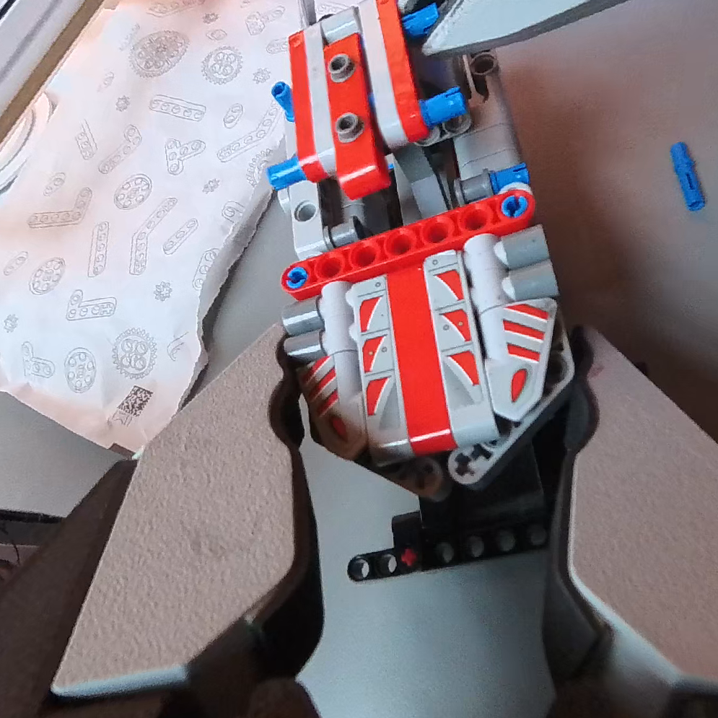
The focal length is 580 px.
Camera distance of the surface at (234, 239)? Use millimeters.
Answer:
249 millimeters.
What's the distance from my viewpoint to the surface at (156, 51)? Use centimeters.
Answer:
30.0 centimeters.
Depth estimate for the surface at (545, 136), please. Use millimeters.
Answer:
206 millimeters.
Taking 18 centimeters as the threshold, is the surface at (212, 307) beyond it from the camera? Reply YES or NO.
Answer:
YES.
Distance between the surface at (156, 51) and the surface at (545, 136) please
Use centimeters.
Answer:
19.8 centimeters.
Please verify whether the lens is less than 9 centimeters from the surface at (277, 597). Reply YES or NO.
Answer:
YES.
